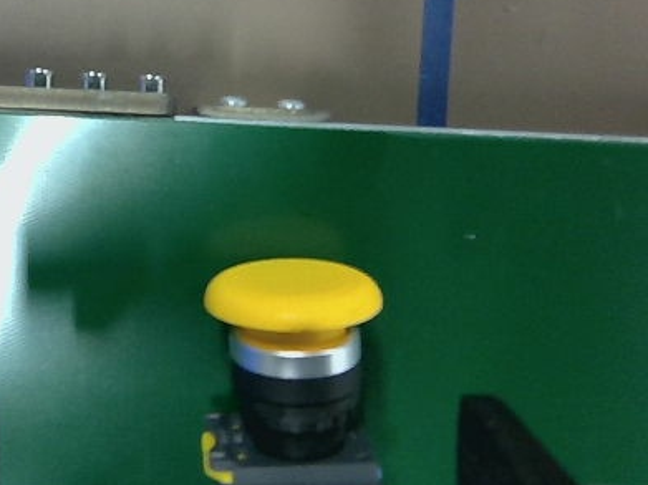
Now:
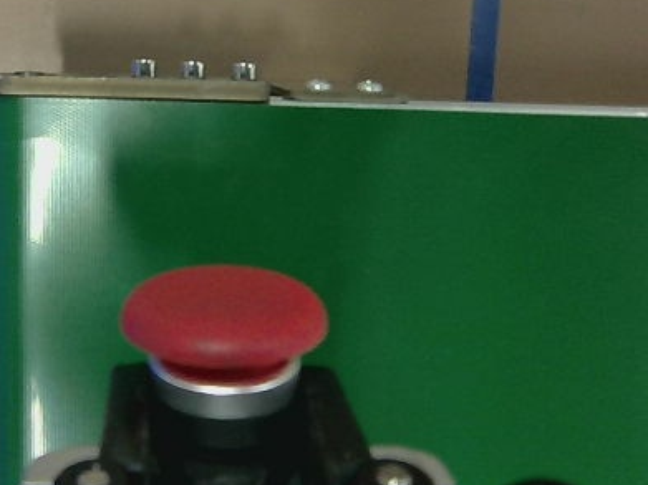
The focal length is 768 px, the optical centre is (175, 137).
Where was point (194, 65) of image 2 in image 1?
[95, 76]
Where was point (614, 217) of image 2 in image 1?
[568, 258]
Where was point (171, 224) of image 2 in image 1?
[64, 256]
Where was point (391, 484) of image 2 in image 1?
on the gripper
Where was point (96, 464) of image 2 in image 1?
on the gripper
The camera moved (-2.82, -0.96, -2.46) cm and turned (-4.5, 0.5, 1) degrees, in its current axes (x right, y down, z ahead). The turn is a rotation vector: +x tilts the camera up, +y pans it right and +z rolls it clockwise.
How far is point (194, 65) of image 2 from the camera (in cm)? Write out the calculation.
Same point in image 1: (95, 76)
Lens distortion: small
Corrected for the turn = (95, 76) rotated by (4.5, -0.5, -1) degrees = (86, 16)
Shift in x = 86 − 194 = -108 px
Pixels from centre = 86 − 175 = -89 px
Depth = (focal length × move right − pixels from centre × move ahead) ÷ shift = (768 × (-2.82) − (-89) × (-2.46)) ÷ (-108) = (-2165.76 − 218.94) ÷ (-108) = -2384.7 ÷ (-108) = 22.1 cm
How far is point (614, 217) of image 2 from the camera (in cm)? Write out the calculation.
Same point in image 1: (568, 258)
Lens distortion: small
Corrected for the turn = (568, 258) rotated by (4.5, -0.5, -1) degrees = (558, 190)
Shift in x = 558 − 614 = -56 px
Pixels from centre = 558 − 175 = 383 px
Depth = (focal length × move right − pixels from centre × move ahead) ÷ shift = (768 × (-2.82) − 383 × (-2.46)) ÷ (-56) = (-2165.76 − (-942.18)) ÷ (-56) = -1223.58 ÷ (-56) = 21.8 cm
